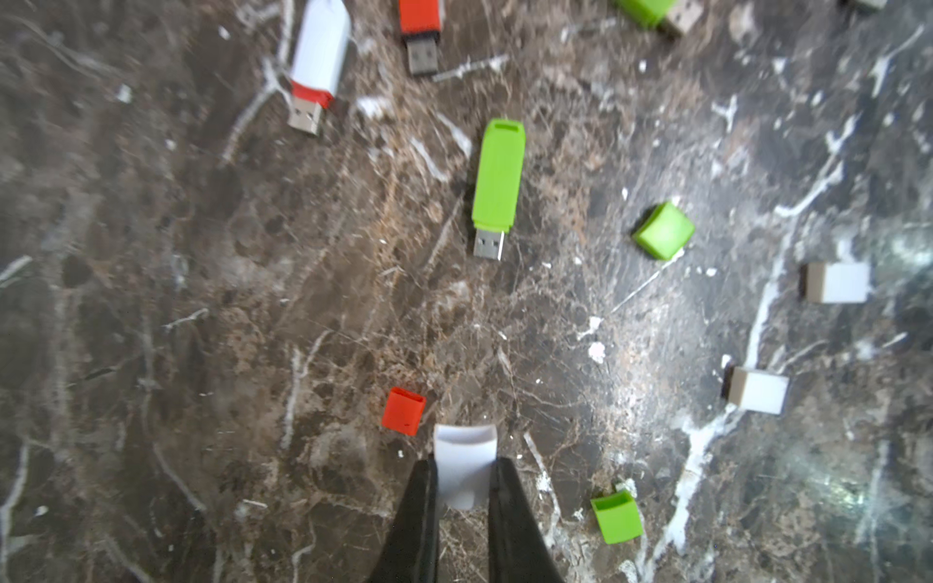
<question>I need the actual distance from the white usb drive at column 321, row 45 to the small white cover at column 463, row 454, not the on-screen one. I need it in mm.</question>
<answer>165 mm</answer>
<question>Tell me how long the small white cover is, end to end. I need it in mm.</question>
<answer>23 mm</answer>
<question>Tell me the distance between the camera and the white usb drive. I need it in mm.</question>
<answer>143 mm</answer>
